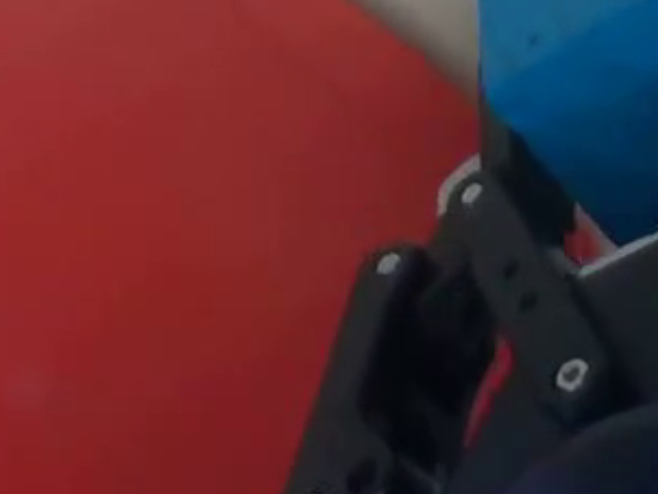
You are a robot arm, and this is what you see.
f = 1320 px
What is the Euclidean distance between the spot at (277,92) and the red tray at (44,318)? Measure in centimeters.
12.0
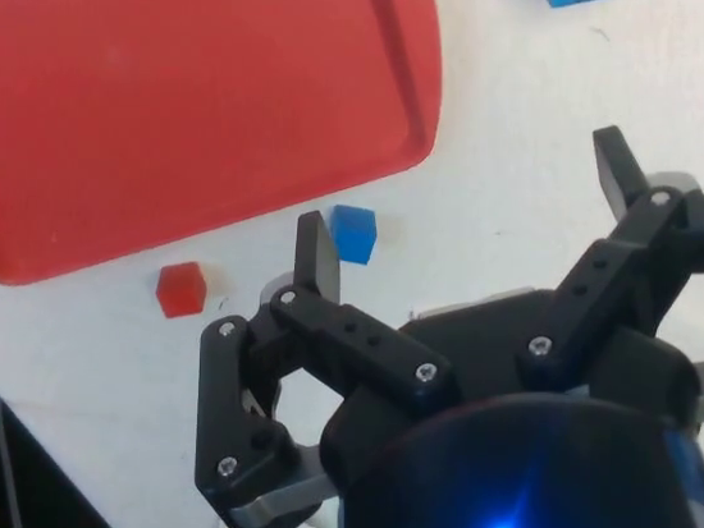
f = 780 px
What is the Euclidean distance between the spot at (97,382) and the tray at (167,90)? Measure in centimeters.
30.5
